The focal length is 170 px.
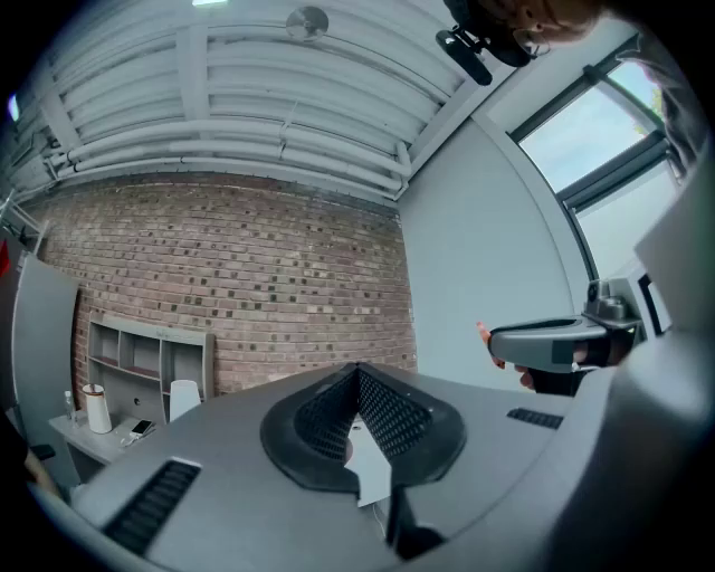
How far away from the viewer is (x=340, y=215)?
1.305m

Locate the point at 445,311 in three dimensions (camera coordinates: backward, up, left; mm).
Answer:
(-1074, -197, -622)

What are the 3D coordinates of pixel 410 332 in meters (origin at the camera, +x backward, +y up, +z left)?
(-1.271, -0.395, -0.441)

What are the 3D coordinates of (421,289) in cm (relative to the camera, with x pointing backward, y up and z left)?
(-129.2, -5.9, -53.3)

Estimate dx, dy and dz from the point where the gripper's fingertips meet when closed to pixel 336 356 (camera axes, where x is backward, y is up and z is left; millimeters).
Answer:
(-879, -406, 118)

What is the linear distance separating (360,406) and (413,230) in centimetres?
152.7

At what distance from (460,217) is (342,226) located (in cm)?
86.9

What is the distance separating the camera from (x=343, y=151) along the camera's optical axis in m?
0.960

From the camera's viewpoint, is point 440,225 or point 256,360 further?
point 440,225

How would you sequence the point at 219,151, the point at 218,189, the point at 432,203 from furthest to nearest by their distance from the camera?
the point at 432,203
the point at 218,189
the point at 219,151

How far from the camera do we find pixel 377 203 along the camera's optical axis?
1.526m

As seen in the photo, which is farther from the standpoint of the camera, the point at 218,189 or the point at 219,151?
the point at 218,189

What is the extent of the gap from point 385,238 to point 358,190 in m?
0.539

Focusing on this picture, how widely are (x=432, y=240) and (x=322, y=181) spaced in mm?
1040

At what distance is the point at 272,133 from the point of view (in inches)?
30.53

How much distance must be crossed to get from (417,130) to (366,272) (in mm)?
1337

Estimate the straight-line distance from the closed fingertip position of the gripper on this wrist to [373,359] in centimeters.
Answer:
108.4

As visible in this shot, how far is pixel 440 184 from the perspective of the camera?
1.162m

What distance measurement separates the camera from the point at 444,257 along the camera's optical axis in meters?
1.127

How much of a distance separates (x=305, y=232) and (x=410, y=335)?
1.103 m

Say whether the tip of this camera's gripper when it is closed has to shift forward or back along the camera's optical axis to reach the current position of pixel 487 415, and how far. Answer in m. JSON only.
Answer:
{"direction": "back", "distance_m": 0.066}

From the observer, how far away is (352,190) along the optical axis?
144.1 centimetres

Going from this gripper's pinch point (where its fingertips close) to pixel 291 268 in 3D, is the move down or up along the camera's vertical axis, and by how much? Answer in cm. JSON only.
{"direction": "up", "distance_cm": 14.1}

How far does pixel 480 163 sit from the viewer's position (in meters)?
0.845

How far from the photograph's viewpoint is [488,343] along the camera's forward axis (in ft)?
0.450

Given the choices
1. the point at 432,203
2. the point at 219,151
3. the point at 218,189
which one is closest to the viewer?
the point at 219,151

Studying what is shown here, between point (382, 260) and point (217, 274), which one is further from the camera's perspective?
point (382, 260)
